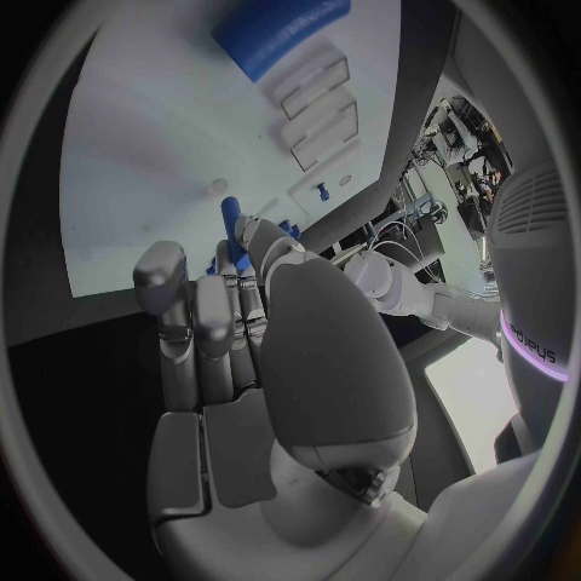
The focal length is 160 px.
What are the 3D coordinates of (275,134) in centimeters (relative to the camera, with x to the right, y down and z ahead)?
(-1.0, -10.8, 11.7)

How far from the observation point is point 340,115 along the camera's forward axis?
0.102 metres

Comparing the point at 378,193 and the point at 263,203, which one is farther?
the point at 378,193

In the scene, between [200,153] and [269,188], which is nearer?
[200,153]

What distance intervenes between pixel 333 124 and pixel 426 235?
173.4 centimetres

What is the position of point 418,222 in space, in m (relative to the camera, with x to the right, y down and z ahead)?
(1.289, -0.536, 1.241)

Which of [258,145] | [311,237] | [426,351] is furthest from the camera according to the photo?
[426,351]

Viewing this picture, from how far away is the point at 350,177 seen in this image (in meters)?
0.229

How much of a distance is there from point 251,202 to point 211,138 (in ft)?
0.311

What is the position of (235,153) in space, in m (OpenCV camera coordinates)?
(-0.043, -0.091, 0.113)

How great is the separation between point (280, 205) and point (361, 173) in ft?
0.511

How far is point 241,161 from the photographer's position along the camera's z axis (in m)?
0.125

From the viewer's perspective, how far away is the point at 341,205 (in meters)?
0.344

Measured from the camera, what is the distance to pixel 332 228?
470 mm

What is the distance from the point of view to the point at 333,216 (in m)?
0.383

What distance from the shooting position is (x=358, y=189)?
29.8 cm

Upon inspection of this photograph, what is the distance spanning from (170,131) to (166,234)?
0.297ft

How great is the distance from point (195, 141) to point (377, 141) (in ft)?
0.752

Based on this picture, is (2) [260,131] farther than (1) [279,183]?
No

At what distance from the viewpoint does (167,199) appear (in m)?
0.104

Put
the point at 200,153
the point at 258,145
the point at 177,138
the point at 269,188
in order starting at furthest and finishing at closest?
the point at 269,188 > the point at 258,145 > the point at 200,153 > the point at 177,138

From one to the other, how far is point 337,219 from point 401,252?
4.280ft

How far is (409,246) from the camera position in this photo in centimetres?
125.6
